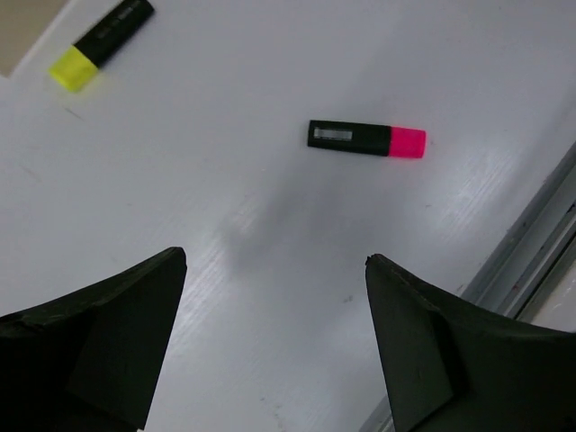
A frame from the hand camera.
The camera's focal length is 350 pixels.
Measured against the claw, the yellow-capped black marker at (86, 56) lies left.
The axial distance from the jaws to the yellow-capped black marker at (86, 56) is 21 centimetres.
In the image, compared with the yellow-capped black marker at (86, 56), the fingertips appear lower.
